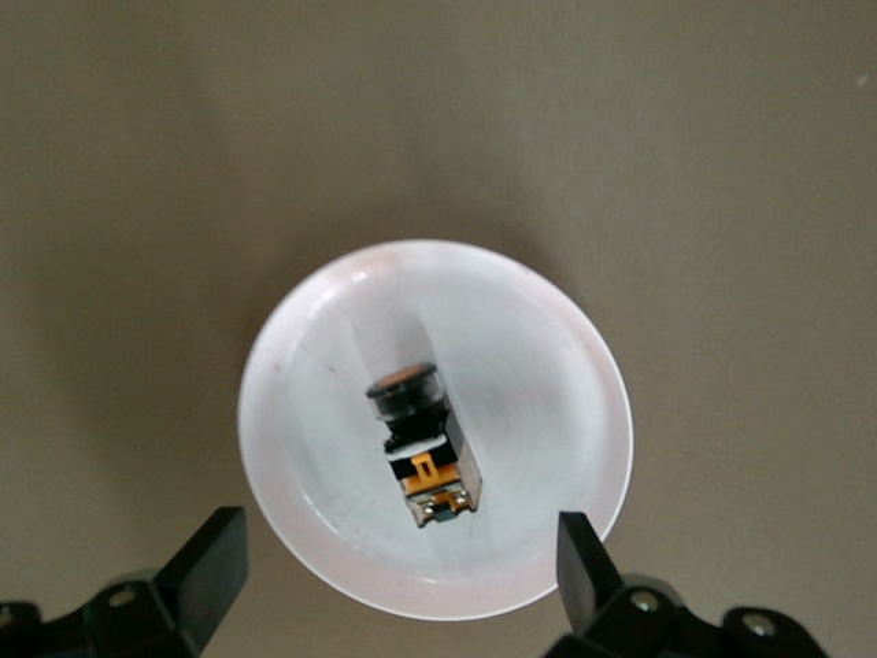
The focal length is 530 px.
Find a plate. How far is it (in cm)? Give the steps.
Position in the image: (530, 376)
Opposite edges: (303, 562), (564, 295)
Span in the image = √((564 − 303)² + (562 − 295)²) = 373 px
Actual span ≈ 18.5 cm
Distance from the camera = focal length × actual span ÷ span in the image = 530 × 18.5 ÷ 373 = 26.3 cm
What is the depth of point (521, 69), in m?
0.231
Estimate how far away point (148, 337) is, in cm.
27.7
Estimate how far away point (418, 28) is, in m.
0.234
